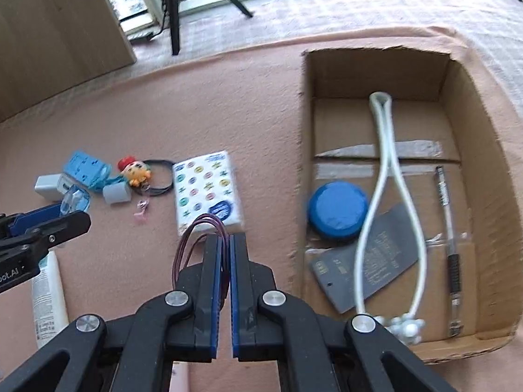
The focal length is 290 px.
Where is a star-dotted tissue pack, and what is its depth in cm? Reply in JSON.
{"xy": [208, 189], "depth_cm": 23.9}
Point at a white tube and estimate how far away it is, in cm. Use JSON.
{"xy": [50, 294], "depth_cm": 22.9}
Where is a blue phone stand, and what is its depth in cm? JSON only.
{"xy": [83, 167], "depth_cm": 32.9}
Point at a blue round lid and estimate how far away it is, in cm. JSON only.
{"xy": [338, 210], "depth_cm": 20.6}
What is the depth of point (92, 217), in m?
0.293
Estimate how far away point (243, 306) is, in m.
0.076
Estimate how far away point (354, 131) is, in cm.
25.4
